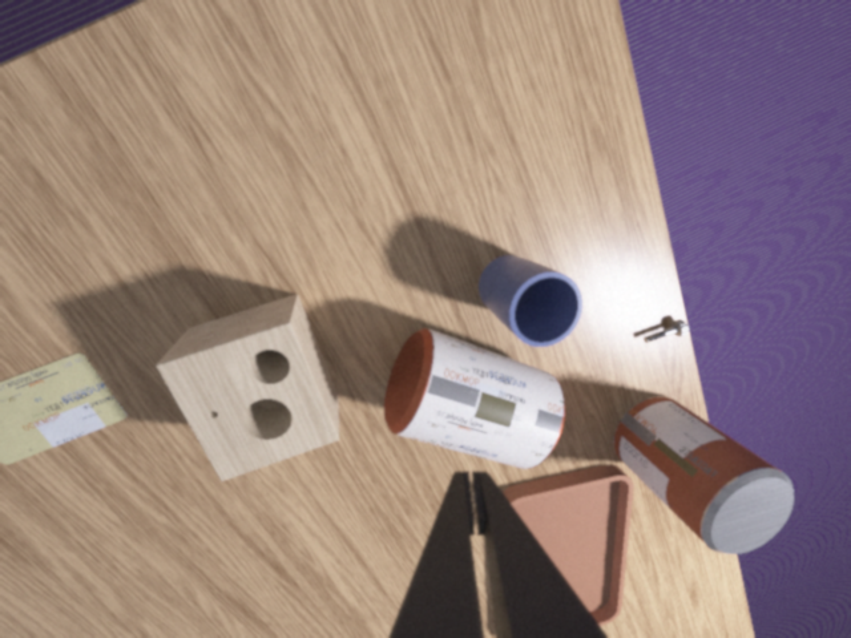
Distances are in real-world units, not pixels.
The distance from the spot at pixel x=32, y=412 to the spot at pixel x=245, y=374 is 16.6 cm.
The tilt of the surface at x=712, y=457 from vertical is 0°.
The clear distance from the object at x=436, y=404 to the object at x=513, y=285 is 2.1 cm.
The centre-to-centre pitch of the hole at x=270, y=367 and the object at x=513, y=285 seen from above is 16.8 cm.
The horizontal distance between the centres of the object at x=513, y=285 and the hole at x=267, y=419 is 18.1 cm.
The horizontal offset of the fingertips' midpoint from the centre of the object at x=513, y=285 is 9.8 cm.
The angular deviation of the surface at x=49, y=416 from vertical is 90°.
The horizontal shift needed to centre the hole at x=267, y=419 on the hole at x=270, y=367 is 3.4 cm.
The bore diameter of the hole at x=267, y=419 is 2.8 cm.
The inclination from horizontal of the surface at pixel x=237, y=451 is 0°.
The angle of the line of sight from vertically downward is 22°.
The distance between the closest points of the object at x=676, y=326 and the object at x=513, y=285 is 10.9 cm.
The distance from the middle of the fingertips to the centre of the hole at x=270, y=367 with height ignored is 7.9 cm.
